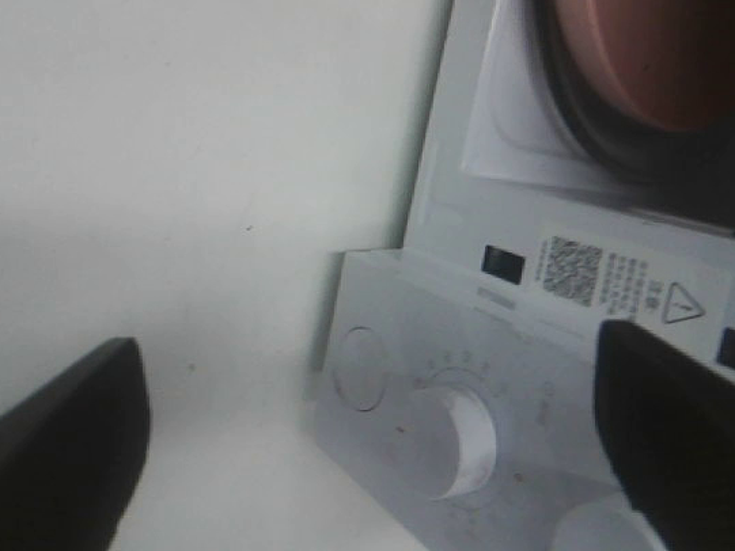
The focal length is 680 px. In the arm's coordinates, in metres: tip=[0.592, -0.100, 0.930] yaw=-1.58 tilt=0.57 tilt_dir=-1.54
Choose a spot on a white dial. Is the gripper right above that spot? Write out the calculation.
White dial: pixel (458, 443)
Where the gripper would land: (99, 149)
Offset right in the image ≈ 0.078 m
Offset up in the image ≈ -0.084 m
Image right, in the arm's axes = (cos(yaw), sin(yaw)) = (cos(-1.58), sin(-1.58)) = (-0.009, -1.000)
Image up, in the arm's axes = (-sin(yaw), cos(yaw)) = (1.000, -0.009)
Move = offset right × image right + offset up × image up = 0.078 × (-0.009, -1.000) + (-0.084) × (1.000, -0.009) = (-0.085, -0.077) m
New position = tip + move = (0.592, -0.100) + (-0.085, -0.077) = (0.507, -0.177) m
Distance to move = √((-0.085)² + (-0.077)²) = 0.115 m
Lined up (within 0.02 m)? 0.115 ≥ 0.02, so no
